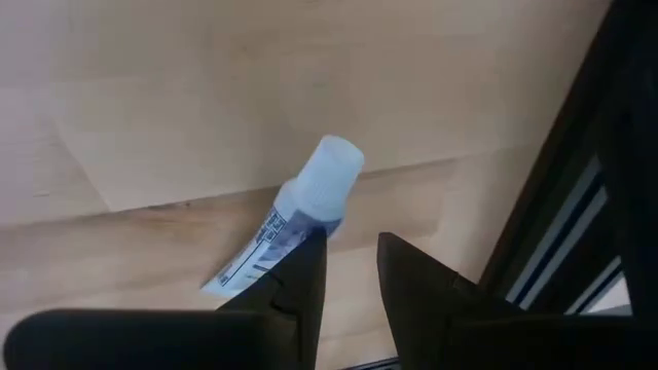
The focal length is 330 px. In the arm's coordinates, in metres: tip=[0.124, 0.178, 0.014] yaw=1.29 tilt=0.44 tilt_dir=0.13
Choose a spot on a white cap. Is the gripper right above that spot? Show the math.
White cap: pixel (331, 170)
Spot straight below the gripper: (339, 181)
Offset right in the picture ≈ -0.006 m
Offset up in the picture ≈ 0.017 m
Picture right, in the arm's axes = (cos(yaw), sin(yaw)) = (cos(1.29), sin(1.29)) = (0.277, 0.961)
Picture up, in the arm's axes = (-sin(yaw), cos(yaw)) = (-0.961, 0.277)
Move = offset right · picture right + offset up · picture up = -0.006 · (0.277, 0.961) + 0.017 · (-0.961, 0.277) = (-0.018, -0.001) m
New position = tip + move = (0.124, 0.178) + (-0.018, -0.001) = (0.106, 0.177) m
Distance to move = √((-0.018)² + (-0.001)²) = 0.018 m
Lined up (within 0.02 m)? 0.018 < 0.02, so yes
